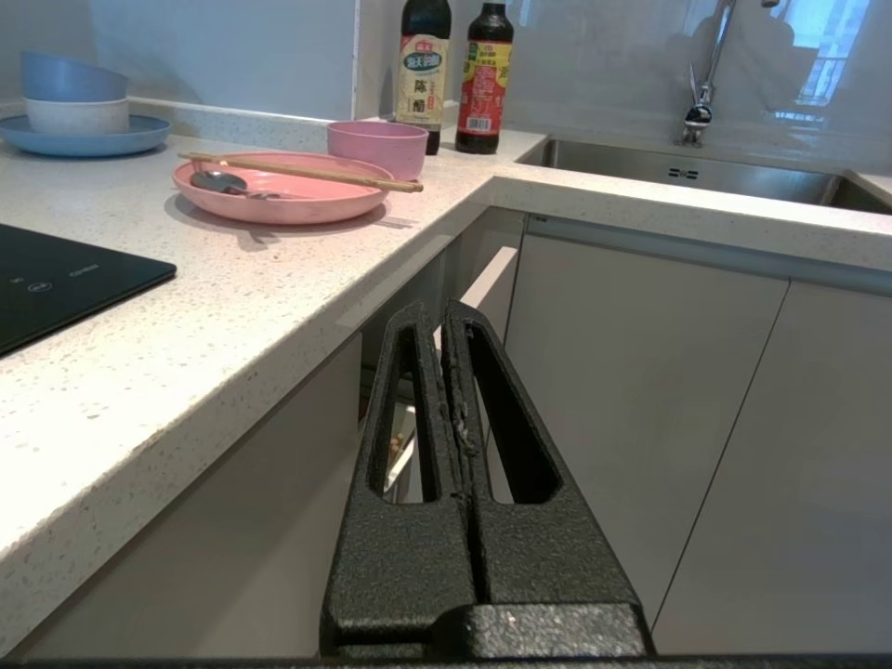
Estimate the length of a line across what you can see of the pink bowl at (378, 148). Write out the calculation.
Actual span ≈ 10.3 cm
Opposite edges: (328, 142), (424, 155)
Span in pixels = √((424 - 328)² + (155 - 142)²) = 97 px
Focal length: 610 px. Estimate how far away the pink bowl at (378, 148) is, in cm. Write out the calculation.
Distance from the camera = focal length × actual span / span in pixels = 610 × 10.3 / 97 = 64.8 cm
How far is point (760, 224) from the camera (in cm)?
66.5
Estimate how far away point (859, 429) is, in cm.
74.2
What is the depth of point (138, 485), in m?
0.236
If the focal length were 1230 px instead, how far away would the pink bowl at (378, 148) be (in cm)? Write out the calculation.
Distance from the camera = focal length × actual span / span in pixels = 1230 × 10.3 / 97 = 130.6 cm
